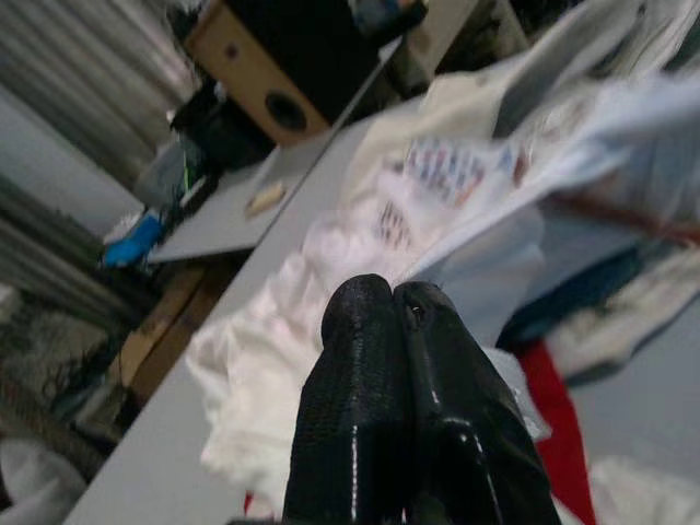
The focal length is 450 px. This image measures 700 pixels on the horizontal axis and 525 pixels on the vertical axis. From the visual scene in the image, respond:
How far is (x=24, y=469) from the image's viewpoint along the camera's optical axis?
1.137 meters

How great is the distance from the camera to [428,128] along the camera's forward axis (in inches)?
16.86

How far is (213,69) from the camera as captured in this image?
3.284 ft

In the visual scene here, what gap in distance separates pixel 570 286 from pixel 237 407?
24.4 cm

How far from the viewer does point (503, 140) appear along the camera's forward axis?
1.304ft

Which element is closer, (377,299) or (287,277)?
(377,299)

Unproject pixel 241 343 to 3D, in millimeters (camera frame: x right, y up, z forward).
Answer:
(-92, -65, 368)

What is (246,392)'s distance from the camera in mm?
330

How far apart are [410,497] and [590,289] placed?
0.259m

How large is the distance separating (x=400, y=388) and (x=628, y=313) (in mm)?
267

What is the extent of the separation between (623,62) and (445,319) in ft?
1.358

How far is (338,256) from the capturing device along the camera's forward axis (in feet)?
1.036

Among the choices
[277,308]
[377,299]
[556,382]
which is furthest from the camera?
[277,308]

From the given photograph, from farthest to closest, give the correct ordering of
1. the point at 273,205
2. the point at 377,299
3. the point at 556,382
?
the point at 273,205 > the point at 556,382 > the point at 377,299

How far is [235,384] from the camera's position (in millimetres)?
344

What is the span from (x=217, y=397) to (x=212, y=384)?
16 mm

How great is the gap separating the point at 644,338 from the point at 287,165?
33.70 inches

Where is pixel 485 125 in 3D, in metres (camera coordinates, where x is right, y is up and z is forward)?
(0.117, 0.123, 0.385)

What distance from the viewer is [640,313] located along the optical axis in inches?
10.65

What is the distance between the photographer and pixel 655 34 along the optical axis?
0.358 meters

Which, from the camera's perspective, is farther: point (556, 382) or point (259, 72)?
point (259, 72)

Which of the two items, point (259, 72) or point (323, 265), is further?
point (259, 72)

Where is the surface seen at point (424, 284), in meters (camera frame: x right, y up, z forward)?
(0.015, -0.004, 0.091)
